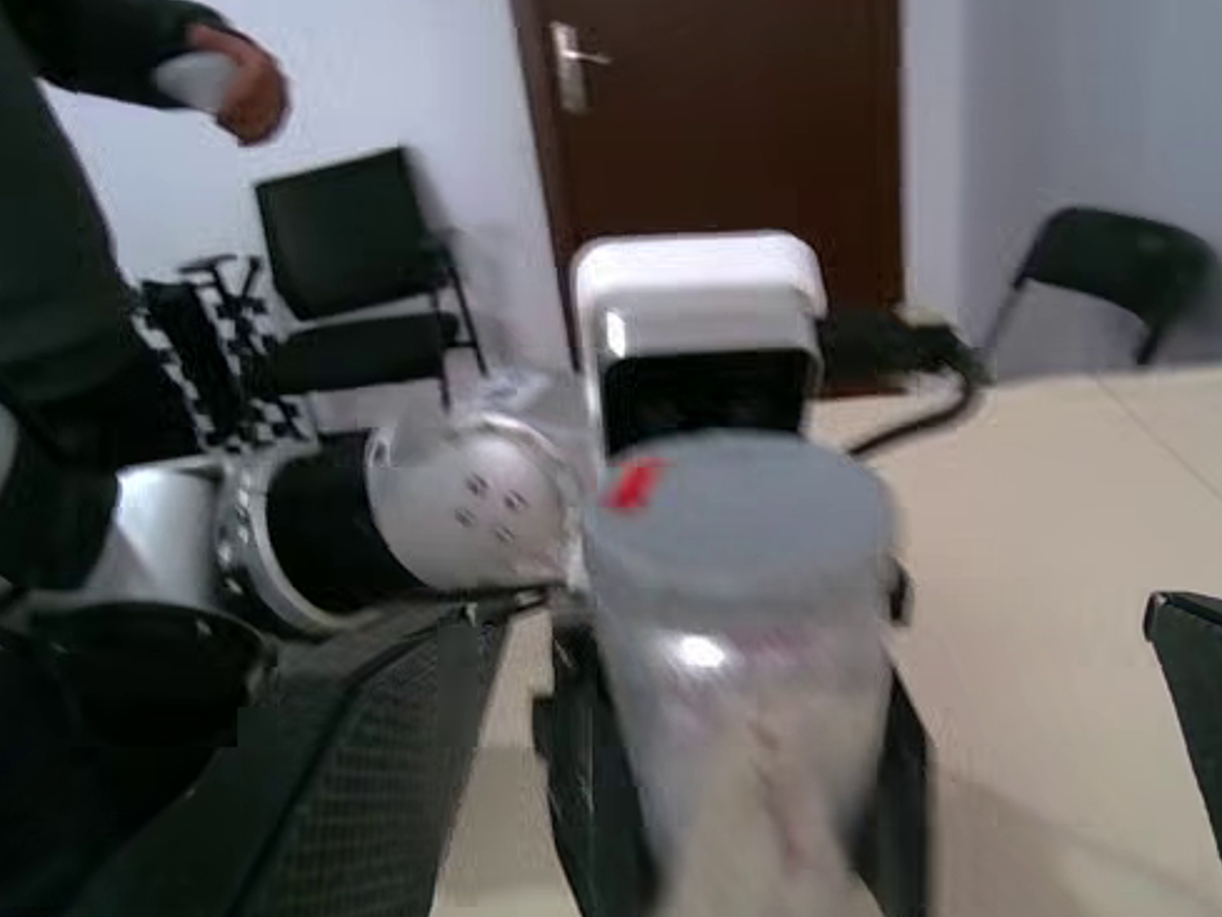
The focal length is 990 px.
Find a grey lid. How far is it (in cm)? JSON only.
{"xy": [743, 515], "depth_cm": 15.3}
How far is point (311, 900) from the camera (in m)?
0.06
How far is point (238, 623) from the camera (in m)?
0.32
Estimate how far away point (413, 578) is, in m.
0.31
